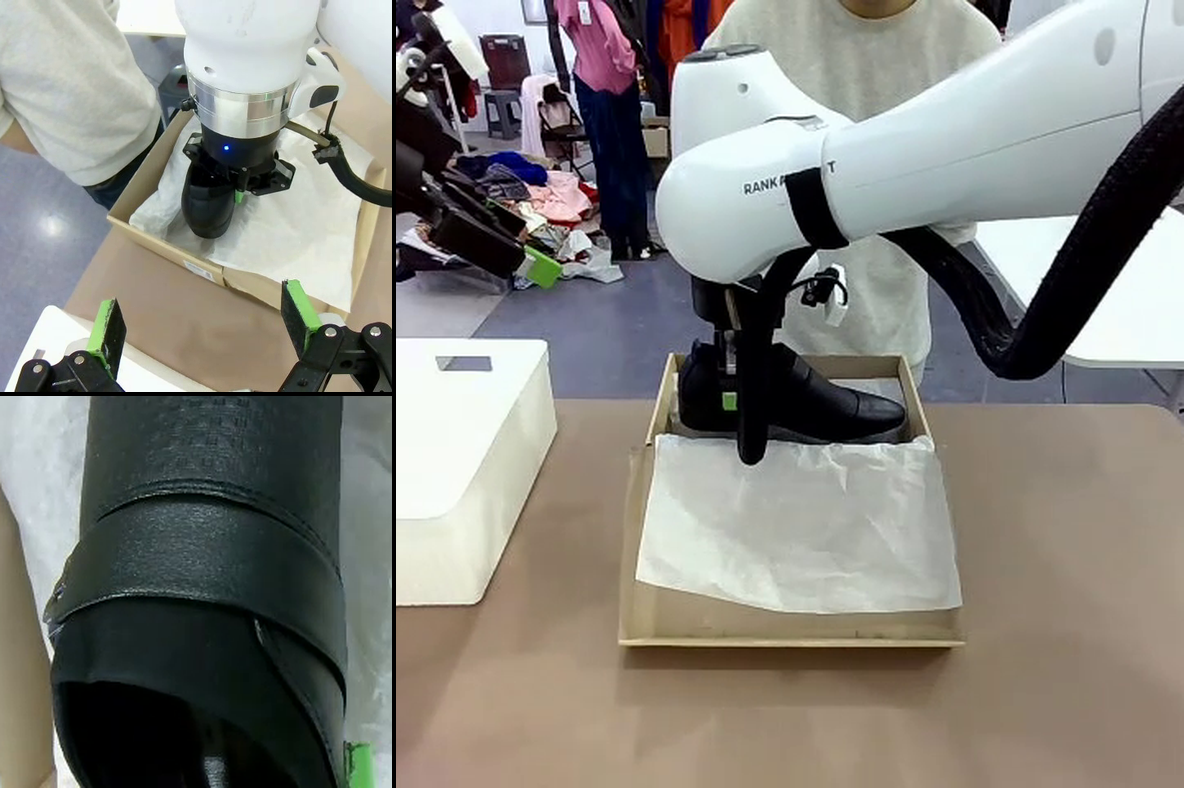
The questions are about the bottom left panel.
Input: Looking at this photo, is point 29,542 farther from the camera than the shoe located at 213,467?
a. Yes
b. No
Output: a.
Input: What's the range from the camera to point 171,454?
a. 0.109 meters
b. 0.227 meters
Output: a.
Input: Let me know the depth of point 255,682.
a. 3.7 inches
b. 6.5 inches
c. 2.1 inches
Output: a.
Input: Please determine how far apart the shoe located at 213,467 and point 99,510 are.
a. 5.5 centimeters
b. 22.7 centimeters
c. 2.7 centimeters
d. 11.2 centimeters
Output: c.
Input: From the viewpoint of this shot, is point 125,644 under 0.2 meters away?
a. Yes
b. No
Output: a.
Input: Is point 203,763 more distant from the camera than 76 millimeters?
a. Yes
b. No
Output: a.
